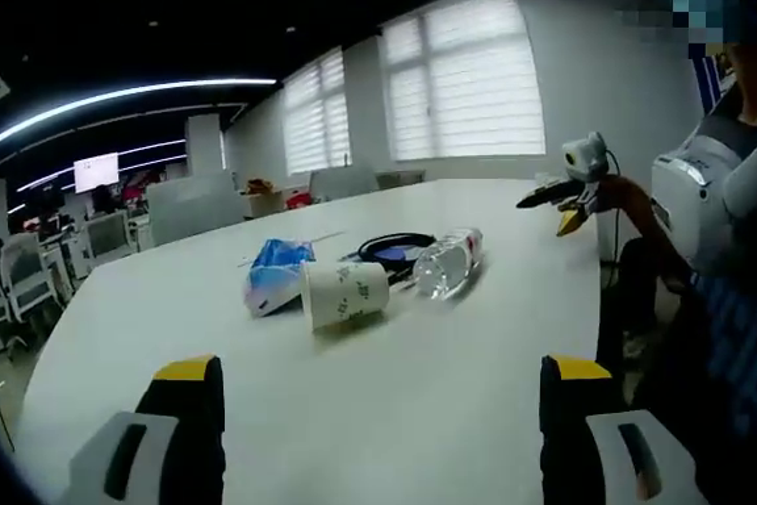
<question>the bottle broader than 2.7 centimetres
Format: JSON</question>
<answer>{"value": true}</answer>
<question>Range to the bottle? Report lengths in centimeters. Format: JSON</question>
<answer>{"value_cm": 31.1}</answer>
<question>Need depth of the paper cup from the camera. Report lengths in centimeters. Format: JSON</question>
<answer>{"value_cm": 26.0}</answer>
